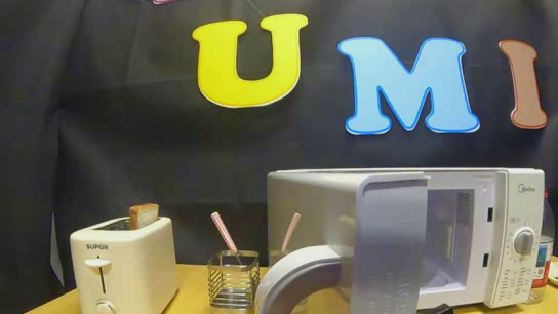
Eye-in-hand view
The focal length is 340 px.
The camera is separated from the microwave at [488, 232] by 41.5 centimeters.
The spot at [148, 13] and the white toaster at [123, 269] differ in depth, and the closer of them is the white toaster at [123, 269].
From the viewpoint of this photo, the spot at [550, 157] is 70.4 centimeters away.
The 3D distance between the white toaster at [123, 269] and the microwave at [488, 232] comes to 53.0 centimeters.
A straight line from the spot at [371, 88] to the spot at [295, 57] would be 20.6 centimeters long.
